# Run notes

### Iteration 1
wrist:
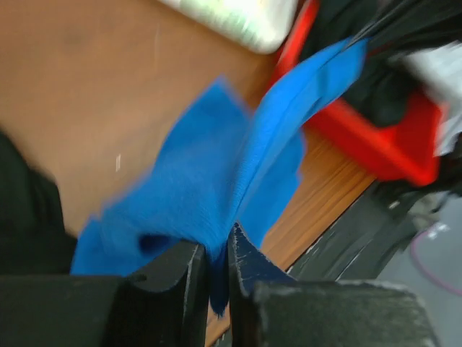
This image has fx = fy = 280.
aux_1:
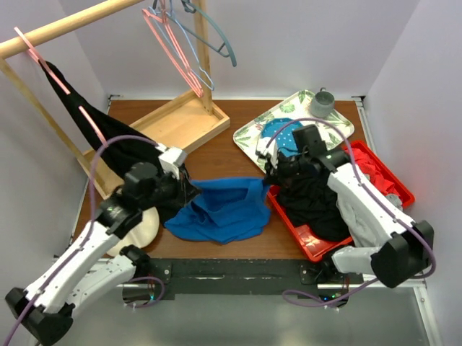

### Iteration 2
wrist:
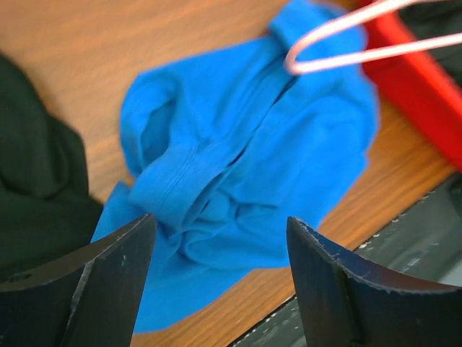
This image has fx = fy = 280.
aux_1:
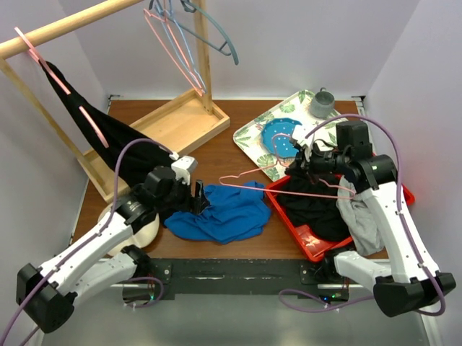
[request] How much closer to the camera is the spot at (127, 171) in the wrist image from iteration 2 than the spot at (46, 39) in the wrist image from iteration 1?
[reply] 5.1 centimetres
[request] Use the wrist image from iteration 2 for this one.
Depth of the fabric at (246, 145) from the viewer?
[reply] 24.1 centimetres
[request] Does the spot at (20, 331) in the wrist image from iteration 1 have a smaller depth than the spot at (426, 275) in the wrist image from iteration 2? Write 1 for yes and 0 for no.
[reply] 1
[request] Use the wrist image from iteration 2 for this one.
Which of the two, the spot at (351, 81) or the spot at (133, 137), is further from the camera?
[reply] The spot at (351, 81)
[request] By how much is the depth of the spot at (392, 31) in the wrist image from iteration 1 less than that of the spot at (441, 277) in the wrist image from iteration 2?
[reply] 15.9 centimetres
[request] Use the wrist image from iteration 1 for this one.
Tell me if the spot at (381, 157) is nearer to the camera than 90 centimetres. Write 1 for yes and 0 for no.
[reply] 1
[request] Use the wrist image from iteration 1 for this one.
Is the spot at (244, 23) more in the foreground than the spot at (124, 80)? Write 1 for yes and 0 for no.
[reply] 0
